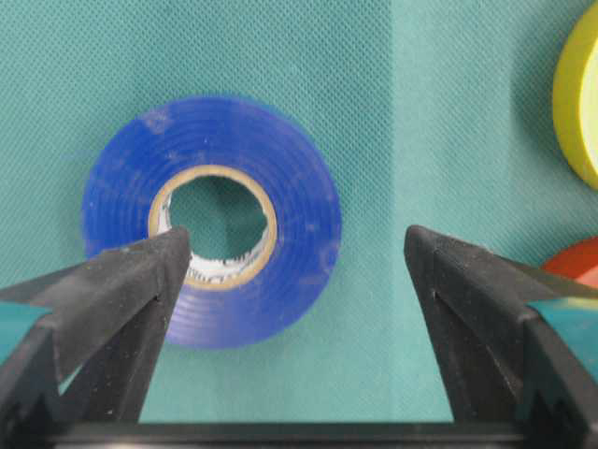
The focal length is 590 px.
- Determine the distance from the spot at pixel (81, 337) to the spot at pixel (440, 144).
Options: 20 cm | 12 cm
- 12 cm
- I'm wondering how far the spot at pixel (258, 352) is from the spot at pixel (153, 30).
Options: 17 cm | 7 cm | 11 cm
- 11 cm
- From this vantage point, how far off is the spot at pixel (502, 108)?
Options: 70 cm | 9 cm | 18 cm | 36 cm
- 18 cm
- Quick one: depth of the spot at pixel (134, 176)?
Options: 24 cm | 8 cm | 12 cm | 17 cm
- 17 cm
